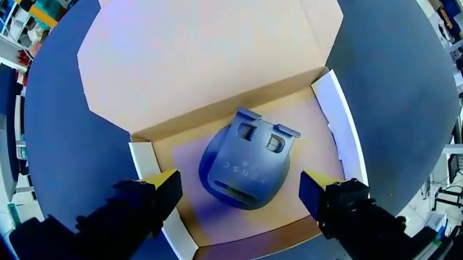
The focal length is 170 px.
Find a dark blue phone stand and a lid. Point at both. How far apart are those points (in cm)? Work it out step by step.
Dark blue phone stand: at (245, 165), depth: about 14.0 cm
Lid: at (208, 33), depth: about 12.0 cm
Difference in the image plane: about 10.8 cm
Depth difference = 14.0 - 12.0 = 2.0 cm
Distance = sqrt(difference in the image plane^2 + depth difference^2) = sqrt(10.8^2 + 2.0^2) = 11.0 cm
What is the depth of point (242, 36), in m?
0.123
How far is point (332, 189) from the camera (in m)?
0.068
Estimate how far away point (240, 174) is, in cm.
13.9
